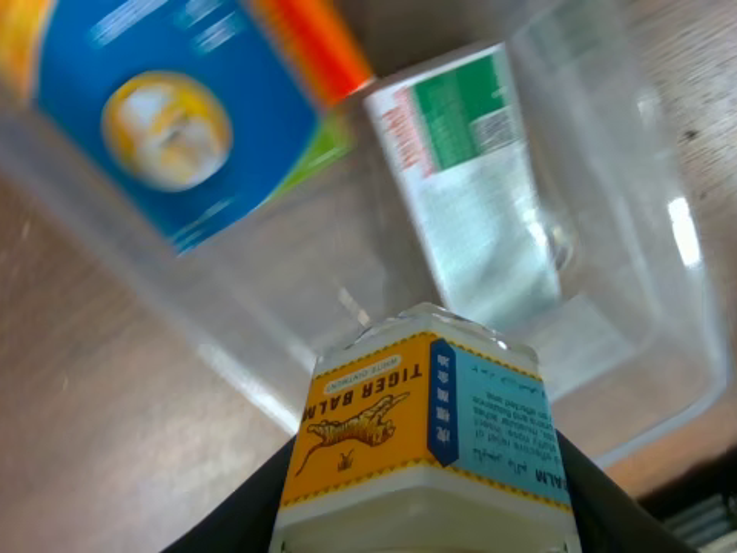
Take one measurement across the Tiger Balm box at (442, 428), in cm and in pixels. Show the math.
Real size ~ 3.8 cm
Opposite edges: (300, 428), (553, 428)
Size in pixels = 553 - 300 = 253 px
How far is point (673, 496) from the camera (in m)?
0.37
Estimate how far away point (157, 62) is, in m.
0.11
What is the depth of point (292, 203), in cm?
22.1
